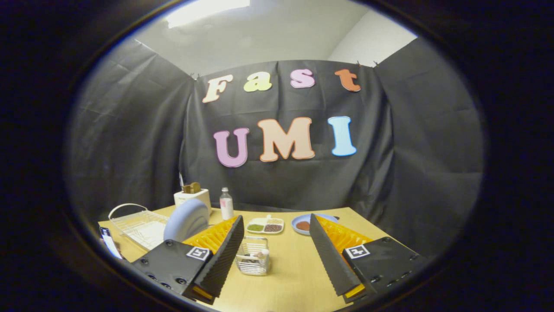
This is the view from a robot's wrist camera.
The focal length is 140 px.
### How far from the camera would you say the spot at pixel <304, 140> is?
approx. 94.4 centimeters

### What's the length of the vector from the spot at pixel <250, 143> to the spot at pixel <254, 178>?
approx. 29.1 centimeters

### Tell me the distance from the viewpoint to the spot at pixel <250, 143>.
approx. 100.5 centimeters

